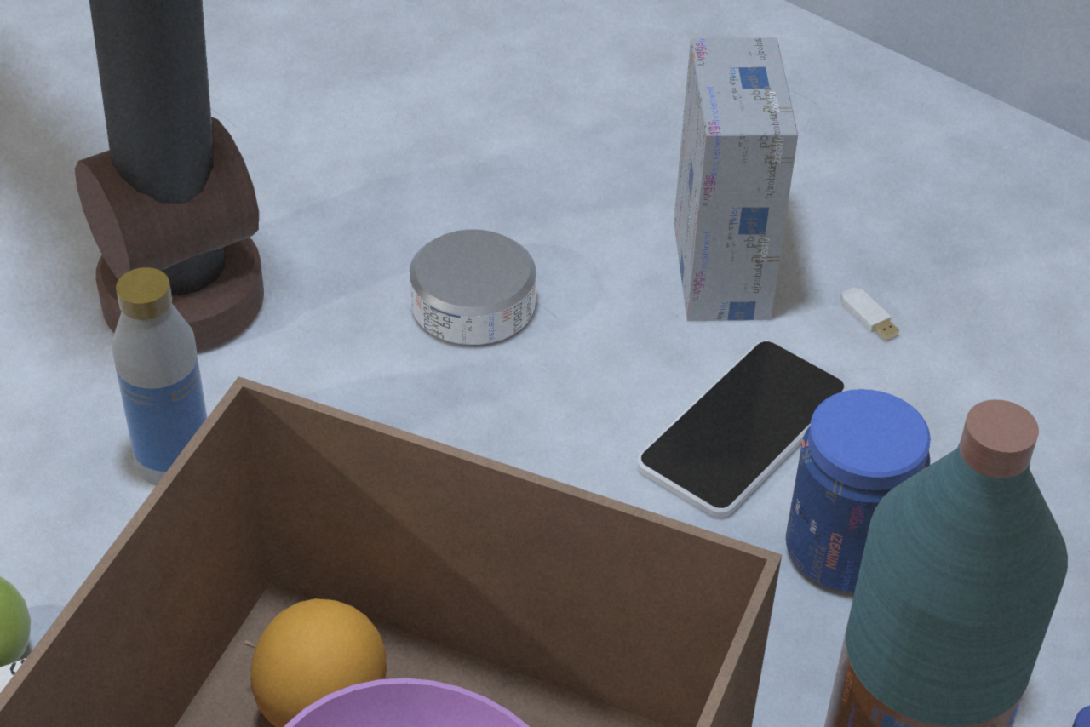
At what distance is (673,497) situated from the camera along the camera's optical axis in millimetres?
1151

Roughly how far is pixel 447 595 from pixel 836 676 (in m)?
0.231

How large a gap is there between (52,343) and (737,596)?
0.537 m

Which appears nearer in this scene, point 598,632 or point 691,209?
point 598,632

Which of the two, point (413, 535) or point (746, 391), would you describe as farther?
point (746, 391)

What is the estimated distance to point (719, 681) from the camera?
851 millimetres

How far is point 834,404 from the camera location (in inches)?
41.82

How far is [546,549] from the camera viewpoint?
0.966 metres

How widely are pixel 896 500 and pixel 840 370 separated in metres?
0.412

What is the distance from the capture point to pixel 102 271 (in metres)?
1.234

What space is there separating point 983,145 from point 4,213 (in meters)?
0.723

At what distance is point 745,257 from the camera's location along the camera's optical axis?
122.2cm

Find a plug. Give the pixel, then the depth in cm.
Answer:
[869, 312], 126.0 cm

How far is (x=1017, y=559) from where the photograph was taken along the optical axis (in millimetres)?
792

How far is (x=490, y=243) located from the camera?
126.1cm

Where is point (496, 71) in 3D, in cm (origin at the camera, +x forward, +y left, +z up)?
(145.6, 3.8, 22.9)

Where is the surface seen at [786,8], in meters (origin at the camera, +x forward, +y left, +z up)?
(1.524, -0.198, 0.291)

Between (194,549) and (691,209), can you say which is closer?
(194,549)
